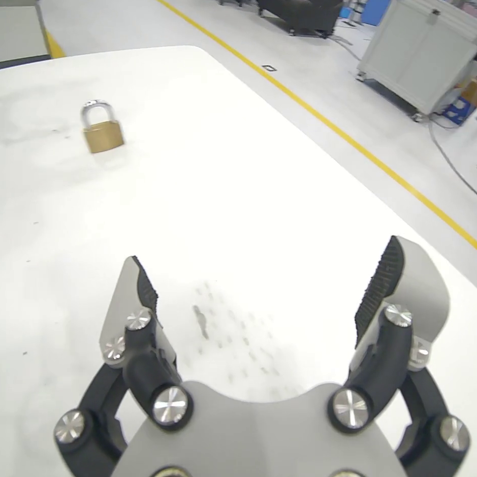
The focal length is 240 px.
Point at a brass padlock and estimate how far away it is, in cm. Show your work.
Pixel: (104, 135)
Endpoints: (83, 130), (115, 119)
Size in the image = sqrt((115 - 83)**2 + (130 - 119)**2) = 34 px
Real size ~ 4.3 cm
Depth = focal length * real size / size in the image = 240 * 4.3 / 34 = 30.4 cm
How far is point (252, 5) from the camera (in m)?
3.544
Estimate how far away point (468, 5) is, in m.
1.839
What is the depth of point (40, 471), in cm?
14.4
